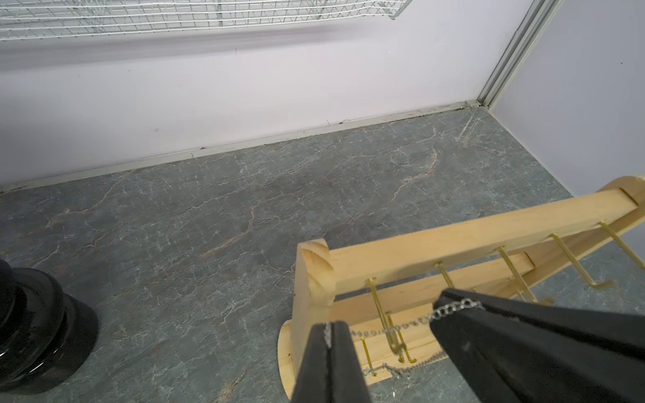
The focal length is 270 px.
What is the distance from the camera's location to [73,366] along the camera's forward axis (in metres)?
0.318

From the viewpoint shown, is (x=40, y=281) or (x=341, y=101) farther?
(x=341, y=101)

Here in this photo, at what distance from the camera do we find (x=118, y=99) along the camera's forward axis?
0.430 metres

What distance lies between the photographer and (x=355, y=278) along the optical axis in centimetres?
13.2

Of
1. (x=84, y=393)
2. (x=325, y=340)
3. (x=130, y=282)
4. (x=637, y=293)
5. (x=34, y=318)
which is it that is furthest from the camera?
(x=637, y=293)

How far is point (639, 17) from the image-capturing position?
0.457 metres

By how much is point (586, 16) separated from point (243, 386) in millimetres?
840

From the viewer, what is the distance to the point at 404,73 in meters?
0.587

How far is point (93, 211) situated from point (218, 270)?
22.7 cm

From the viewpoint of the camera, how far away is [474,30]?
1.866ft

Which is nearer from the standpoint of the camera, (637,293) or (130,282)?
(130,282)

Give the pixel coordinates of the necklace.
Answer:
(452, 308)

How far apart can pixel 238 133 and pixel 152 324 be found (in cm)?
34.0

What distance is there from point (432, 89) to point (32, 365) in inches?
30.70

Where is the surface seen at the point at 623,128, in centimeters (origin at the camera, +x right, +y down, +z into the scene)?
(56.6, -13.0, 50.8)

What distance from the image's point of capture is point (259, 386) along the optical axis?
1.103 feet

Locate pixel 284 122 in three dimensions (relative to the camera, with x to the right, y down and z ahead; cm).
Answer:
(-8.0, -15.8, 57.2)

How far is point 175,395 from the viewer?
1.065 ft
